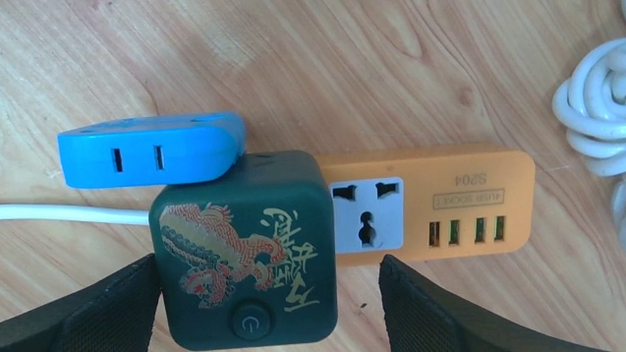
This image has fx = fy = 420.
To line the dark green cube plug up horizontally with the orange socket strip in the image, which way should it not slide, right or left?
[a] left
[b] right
a
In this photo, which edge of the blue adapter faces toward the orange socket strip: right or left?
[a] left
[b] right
b
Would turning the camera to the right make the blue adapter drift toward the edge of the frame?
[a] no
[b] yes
b
